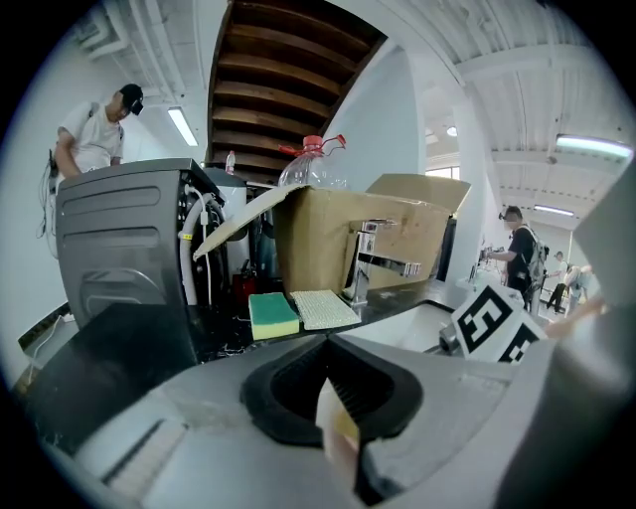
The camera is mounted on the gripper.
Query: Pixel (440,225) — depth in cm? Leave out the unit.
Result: 43.5
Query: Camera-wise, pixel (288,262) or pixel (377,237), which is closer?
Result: pixel (377,237)
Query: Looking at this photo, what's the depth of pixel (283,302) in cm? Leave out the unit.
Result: 23.1
